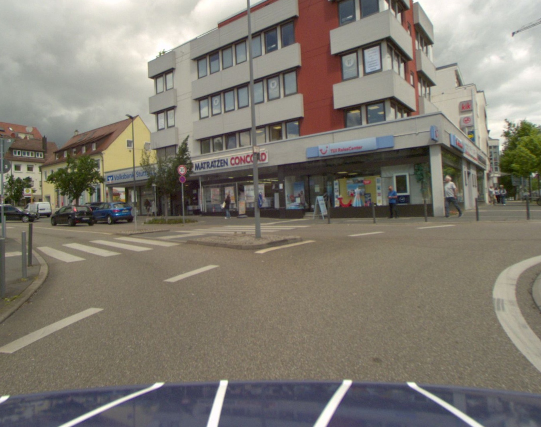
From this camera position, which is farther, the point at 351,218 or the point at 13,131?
the point at 13,131

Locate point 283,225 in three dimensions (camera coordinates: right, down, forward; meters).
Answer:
(0.51, 0.60, 18.28)

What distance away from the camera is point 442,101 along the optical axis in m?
39.7

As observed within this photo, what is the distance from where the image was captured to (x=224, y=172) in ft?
85.2

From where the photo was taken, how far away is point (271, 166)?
932 inches

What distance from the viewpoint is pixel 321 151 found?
21.6 meters

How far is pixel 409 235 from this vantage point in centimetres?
1294

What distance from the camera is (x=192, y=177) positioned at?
2782 centimetres

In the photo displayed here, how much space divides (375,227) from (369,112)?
418 inches

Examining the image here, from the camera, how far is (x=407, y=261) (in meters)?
8.53

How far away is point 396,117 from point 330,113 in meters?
4.02

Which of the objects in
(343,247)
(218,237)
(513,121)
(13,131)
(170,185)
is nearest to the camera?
(343,247)

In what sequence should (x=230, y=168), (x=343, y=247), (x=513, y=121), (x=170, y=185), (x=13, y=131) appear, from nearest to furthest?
(x=343, y=247) → (x=170, y=185) → (x=230, y=168) → (x=13, y=131) → (x=513, y=121)

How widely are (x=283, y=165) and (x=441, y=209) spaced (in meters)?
9.07

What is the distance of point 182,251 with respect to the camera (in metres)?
10.6

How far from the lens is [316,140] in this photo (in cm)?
2190

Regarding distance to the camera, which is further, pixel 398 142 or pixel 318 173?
pixel 318 173

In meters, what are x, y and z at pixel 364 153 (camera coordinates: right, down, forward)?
(4.90, -3.26, 20.35)

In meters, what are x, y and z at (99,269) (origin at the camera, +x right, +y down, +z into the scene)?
(-4.14, 1.35, 8.37)

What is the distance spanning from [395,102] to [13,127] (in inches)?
2844

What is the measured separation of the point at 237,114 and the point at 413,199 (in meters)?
15.0

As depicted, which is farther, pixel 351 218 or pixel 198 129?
pixel 198 129

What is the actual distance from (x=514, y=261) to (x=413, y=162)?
38.0ft
